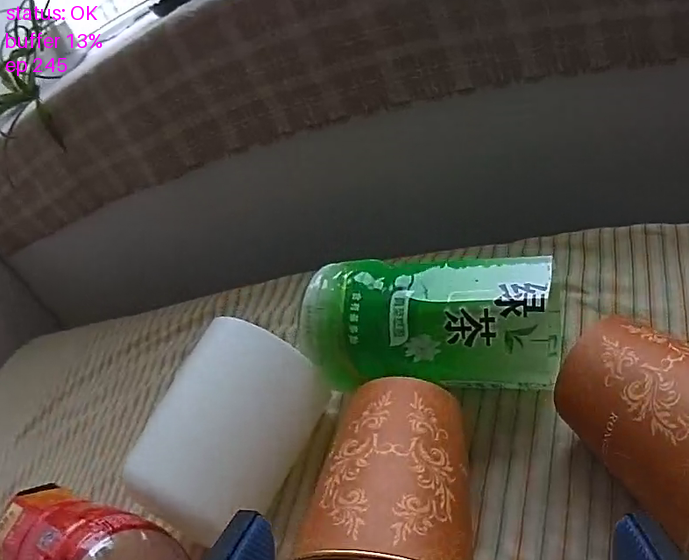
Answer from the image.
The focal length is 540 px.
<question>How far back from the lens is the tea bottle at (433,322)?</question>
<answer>224 millimetres.</answer>
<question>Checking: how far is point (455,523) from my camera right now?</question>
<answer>163 millimetres.</answer>
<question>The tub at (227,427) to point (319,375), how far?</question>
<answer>51 millimetres.</answer>
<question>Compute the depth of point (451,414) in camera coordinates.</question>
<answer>203 millimetres.</answer>
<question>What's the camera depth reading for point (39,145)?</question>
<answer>470 millimetres.</answer>
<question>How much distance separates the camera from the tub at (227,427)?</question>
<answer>221 millimetres.</answer>
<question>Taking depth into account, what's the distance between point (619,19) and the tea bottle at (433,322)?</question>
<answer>245 millimetres.</answer>
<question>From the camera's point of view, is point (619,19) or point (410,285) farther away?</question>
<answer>Point (619,19).</answer>
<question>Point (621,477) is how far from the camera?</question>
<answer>159 millimetres.</answer>
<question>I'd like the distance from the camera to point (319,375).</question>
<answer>250 millimetres.</answer>
